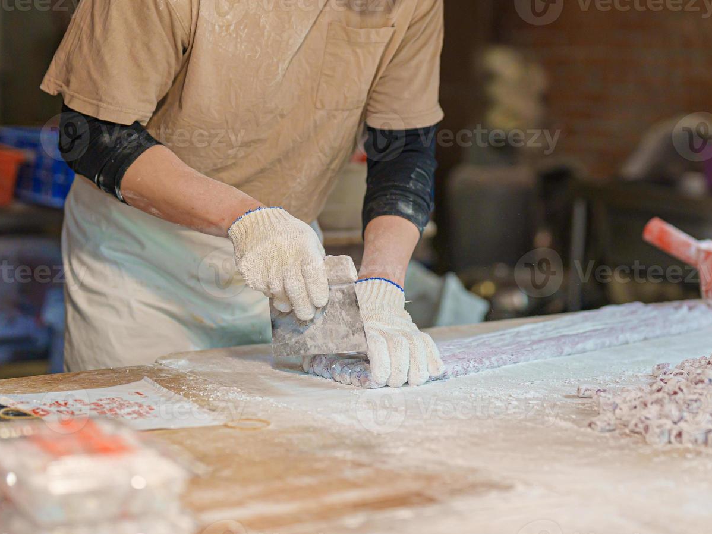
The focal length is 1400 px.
i need the depth for the blue plastic crate at pixel (38, 164)
I need it in meters. Digits only.
=> 3.16
What's the distance to the black arm sleeve at pixel (400, 174) from the camera position in meters? Digits only.
=> 2.24
Distance of the metal dough scraper at pixel (326, 320) from the lens in meters? Digits only.
=> 1.92
I need to know which of the rolled dough log at pixel (548, 339) and the surface at (613, 234) is farther from the camera.
=> surface at (613, 234)
Out of the surface at (97, 246) and the white knit glove at pixel (282, 260), which one is the farther away?
=> surface at (97, 246)
Which lies at a shorter distance from the camera: the surface at (204, 152) or the surface at (628, 437)?
=> surface at (628, 437)
Distance, the blue plastic crate at pixel (38, 164) to the black arm sleeve at pixel (400, 174) in meters? Digits only.
=> 1.24
